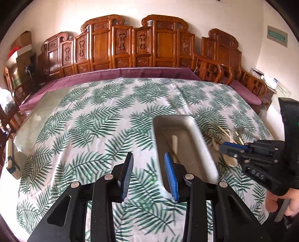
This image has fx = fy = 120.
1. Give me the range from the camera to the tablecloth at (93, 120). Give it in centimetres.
35.9 centimetres
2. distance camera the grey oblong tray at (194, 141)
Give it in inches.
12.0 inches
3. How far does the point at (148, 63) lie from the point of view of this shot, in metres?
1.109 metres
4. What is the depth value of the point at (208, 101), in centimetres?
48.2 centimetres
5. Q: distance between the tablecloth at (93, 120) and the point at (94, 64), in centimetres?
105.7 centimetres
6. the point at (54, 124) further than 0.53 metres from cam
No
